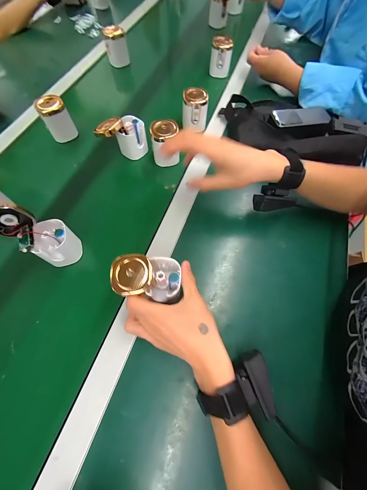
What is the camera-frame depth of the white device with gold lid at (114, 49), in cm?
59.6
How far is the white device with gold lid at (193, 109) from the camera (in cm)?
48.3
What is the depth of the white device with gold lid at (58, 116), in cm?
46.0
